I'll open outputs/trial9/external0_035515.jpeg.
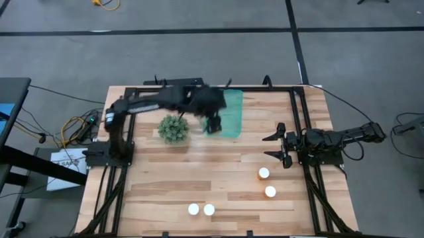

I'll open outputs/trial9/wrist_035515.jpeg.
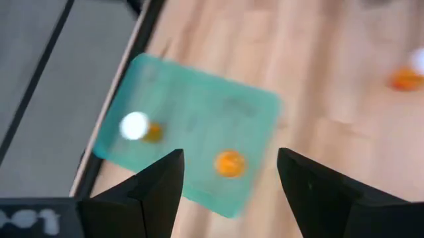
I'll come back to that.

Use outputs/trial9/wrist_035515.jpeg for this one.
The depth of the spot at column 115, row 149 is 41.0 centimetres.
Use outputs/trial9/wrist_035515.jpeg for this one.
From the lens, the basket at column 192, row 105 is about 40.4 centimetres away.
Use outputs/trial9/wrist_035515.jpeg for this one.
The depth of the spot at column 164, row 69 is 43.4 centimetres.
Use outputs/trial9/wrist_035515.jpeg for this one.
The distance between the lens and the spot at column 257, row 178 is 35.1 centimetres.
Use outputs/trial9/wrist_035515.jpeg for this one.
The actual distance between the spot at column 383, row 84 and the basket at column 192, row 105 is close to 32.5 centimetres.
